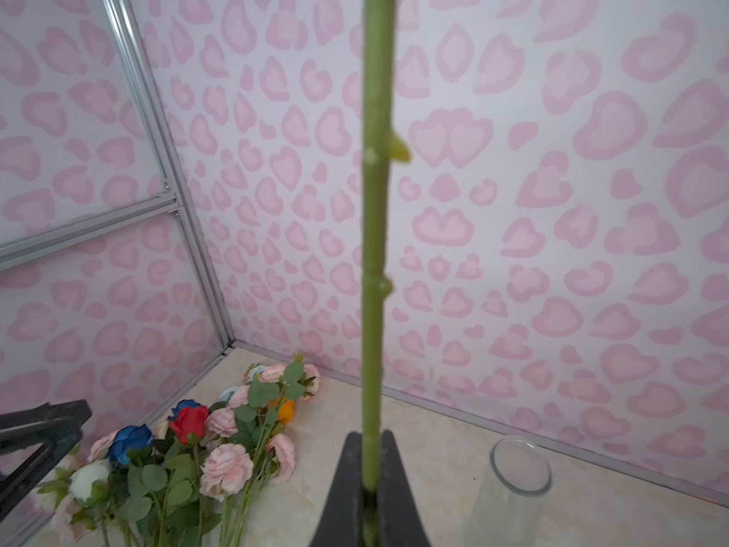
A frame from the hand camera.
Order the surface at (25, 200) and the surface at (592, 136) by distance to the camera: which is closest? The nearer one is the surface at (592, 136).
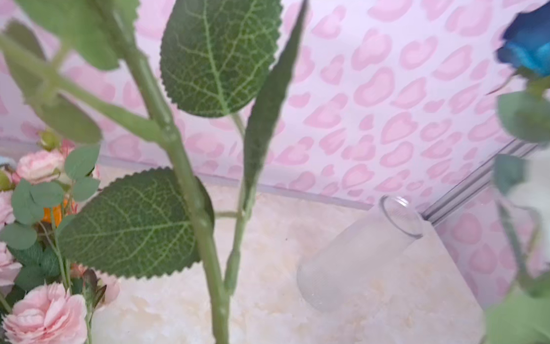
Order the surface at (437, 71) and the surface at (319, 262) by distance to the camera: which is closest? The nearer one is the surface at (319, 262).
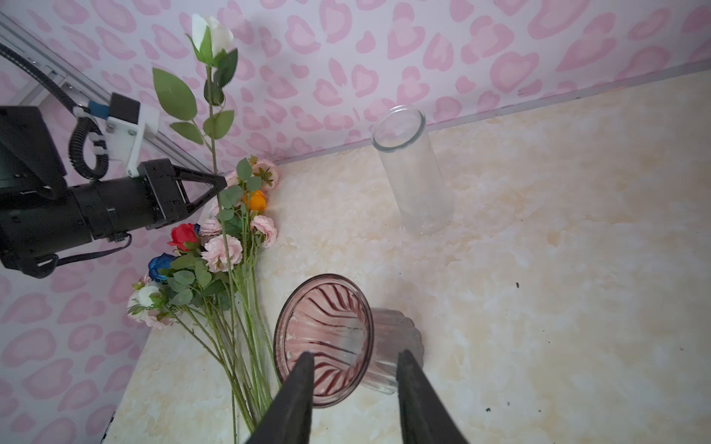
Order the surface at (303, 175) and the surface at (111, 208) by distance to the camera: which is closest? The nearer one is the surface at (111, 208).
